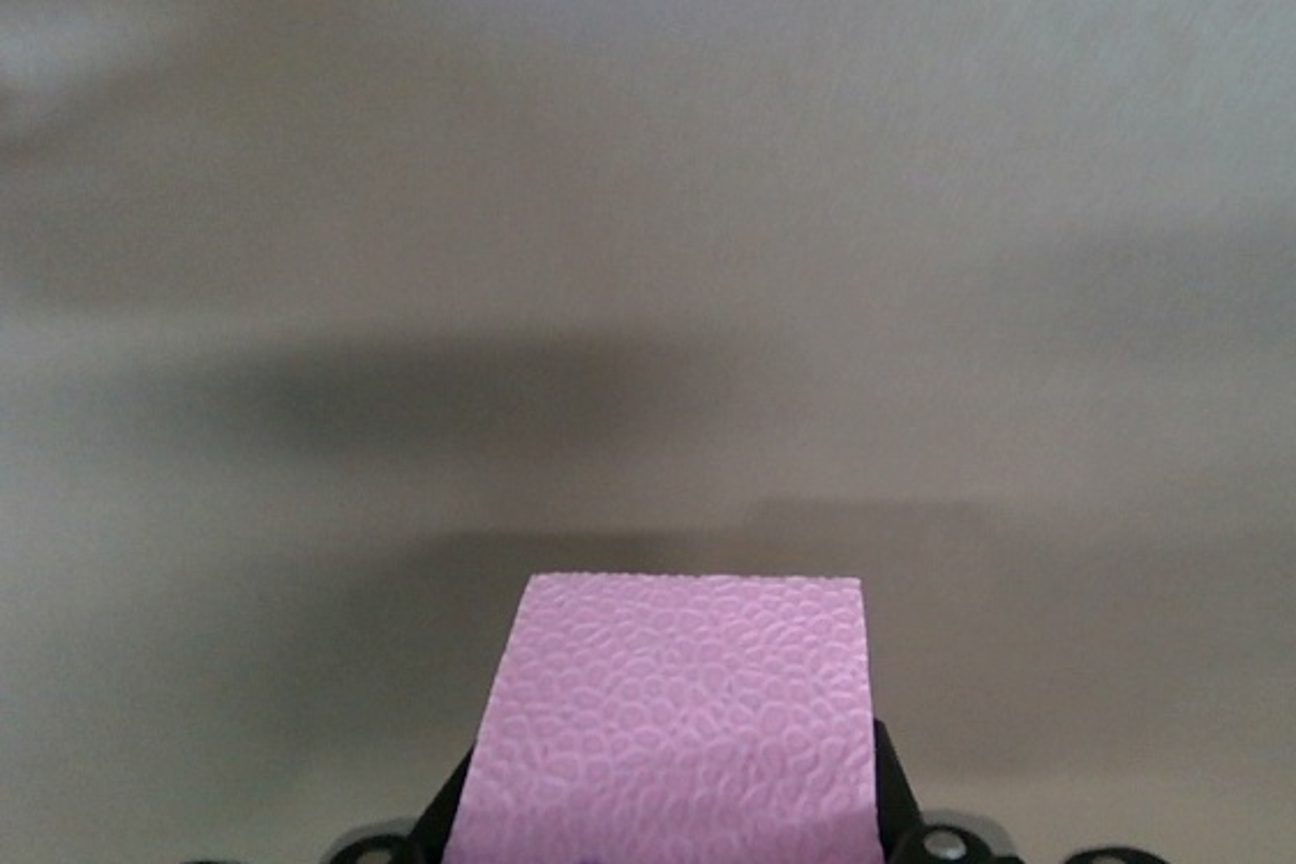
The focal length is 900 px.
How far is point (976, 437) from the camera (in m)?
0.224
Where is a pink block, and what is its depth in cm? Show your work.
Location: (675, 733)
Opposite edges: (481, 726), (871, 732)
Size in the image = √((871 − 481)² + (732 − 726)²) = 390 px
Actual size ≈ 5.6 cm
Depth = focal length × actual size / size in the image = 900 × 5.6 / 390 = 12.9 cm
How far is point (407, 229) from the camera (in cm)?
21.7
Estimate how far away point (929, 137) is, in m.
0.206
